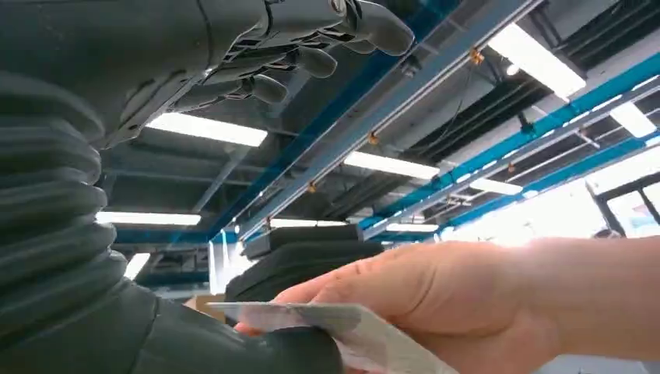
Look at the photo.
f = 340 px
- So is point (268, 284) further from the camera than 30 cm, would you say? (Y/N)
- Y.
